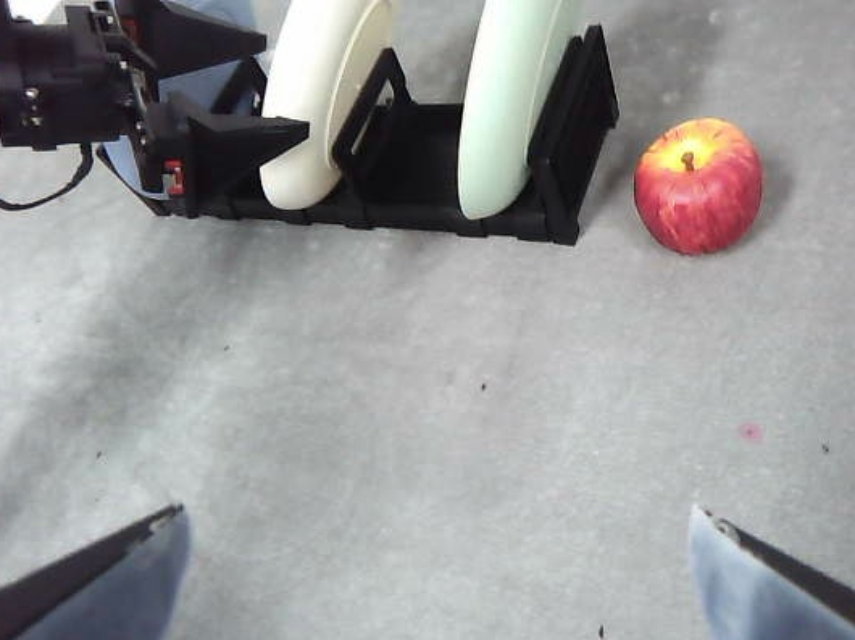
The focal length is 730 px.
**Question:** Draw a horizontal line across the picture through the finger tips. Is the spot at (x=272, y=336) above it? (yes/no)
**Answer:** yes

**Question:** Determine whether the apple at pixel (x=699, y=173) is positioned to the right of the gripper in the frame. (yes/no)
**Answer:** yes

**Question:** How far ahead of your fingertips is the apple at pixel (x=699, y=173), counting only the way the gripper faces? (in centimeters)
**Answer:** approximately 30.6 cm

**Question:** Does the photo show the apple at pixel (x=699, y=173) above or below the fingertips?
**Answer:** above

